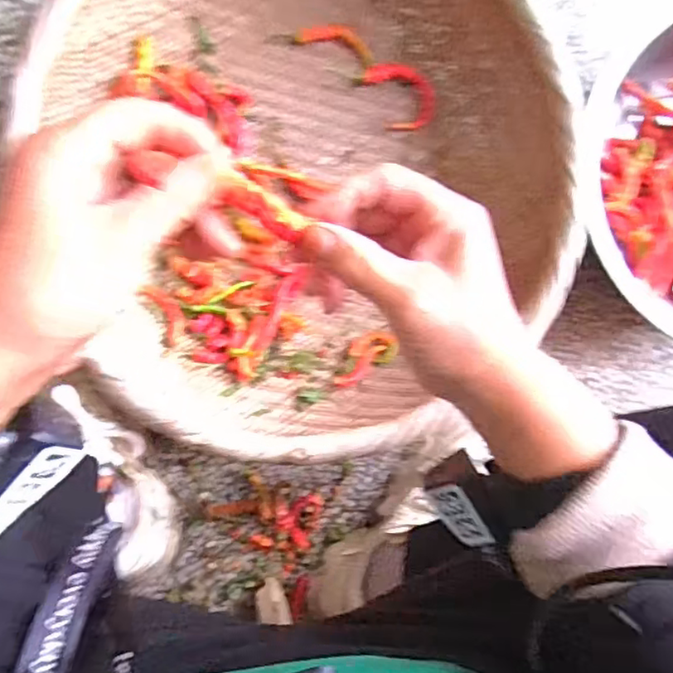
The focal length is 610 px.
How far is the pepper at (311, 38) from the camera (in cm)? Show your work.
Edges: (271, 35), (374, 62)
Physical size ≈ 11.3 cm
Size in the image = √((374 − 271)² + (62 − 35)²) = 106 px
Distance = focal length × physical size / size in the image = 610 × 11.3 / 106 = 65.0 cm
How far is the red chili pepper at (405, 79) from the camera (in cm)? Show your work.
Edges: (375, 63), (422, 127)
Physical size ≈ 8.6 cm
Size in the image = √((422 − 375)² + (127 − 63)²) = 79 px
Distance = focal length × physical size / size in the image = 610 × 8.6 / 79 = 66.4 cm
